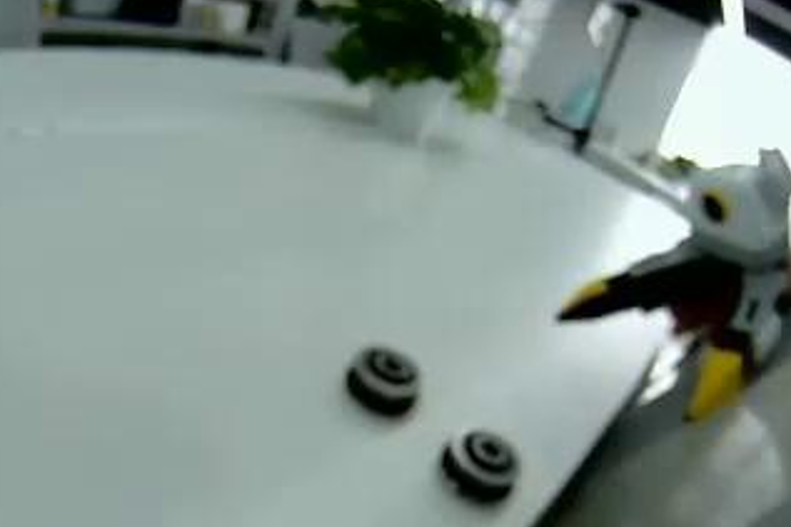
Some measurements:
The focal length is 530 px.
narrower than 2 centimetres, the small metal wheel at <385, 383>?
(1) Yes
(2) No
2
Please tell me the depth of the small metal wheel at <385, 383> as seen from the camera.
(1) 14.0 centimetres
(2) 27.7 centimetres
2
